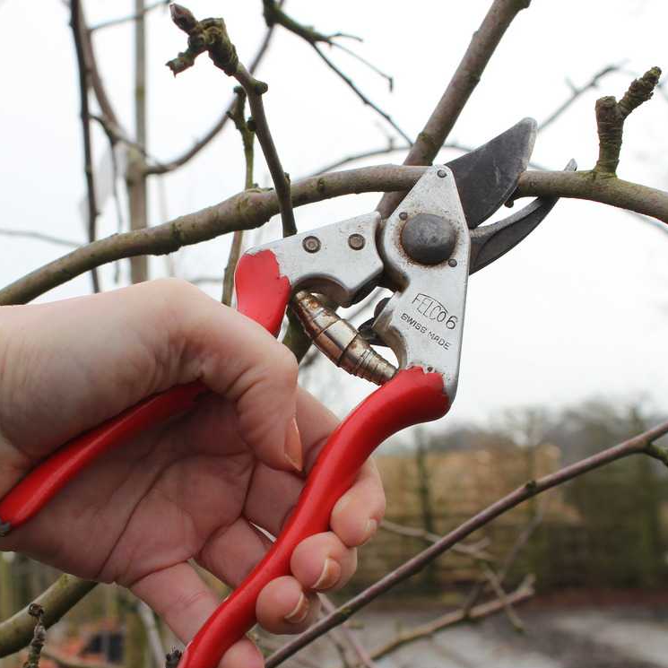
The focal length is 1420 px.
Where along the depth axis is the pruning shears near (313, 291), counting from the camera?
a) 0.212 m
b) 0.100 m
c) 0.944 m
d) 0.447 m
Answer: d) 0.447 m
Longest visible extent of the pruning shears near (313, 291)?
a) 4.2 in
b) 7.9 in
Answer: b) 7.9 in
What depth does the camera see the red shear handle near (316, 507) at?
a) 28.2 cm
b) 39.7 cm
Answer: b) 39.7 cm
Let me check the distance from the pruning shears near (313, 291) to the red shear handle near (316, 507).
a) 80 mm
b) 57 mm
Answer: a) 80 mm
